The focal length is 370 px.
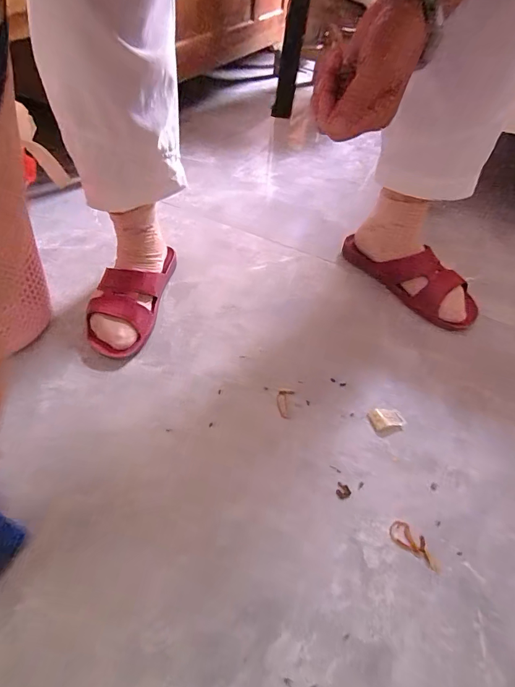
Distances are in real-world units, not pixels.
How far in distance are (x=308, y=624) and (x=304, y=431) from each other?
0.191 m

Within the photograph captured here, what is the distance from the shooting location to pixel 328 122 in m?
0.330

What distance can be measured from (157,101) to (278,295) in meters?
0.337

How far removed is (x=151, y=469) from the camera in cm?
41.9

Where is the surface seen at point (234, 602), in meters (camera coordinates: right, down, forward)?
(-0.024, 0.238, 0.344)

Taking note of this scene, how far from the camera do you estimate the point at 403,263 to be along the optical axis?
61.6cm

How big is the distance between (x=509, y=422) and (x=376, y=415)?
0.175 m

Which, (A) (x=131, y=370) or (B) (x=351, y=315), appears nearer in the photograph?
(A) (x=131, y=370)

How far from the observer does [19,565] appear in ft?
1.090

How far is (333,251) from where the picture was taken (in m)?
0.721

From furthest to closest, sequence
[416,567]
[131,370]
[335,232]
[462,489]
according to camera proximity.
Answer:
[335,232] → [131,370] → [462,489] → [416,567]

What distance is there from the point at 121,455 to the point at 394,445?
323 millimetres

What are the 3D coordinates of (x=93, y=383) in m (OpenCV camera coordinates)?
(-0.225, 0.054, 0.482)

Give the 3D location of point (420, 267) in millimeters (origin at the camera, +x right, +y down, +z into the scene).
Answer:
(252, -121, 609)

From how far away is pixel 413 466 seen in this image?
445 millimetres

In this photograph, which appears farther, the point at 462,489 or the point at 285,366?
the point at 285,366

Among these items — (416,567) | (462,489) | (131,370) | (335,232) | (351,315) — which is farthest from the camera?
(335,232)

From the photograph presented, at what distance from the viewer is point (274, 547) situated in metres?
0.381

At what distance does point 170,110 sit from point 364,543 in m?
0.530

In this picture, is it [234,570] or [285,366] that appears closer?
[234,570]

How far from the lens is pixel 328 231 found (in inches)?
29.24

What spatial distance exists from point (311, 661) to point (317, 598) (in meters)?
0.046

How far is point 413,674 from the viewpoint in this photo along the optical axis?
32.8 centimetres
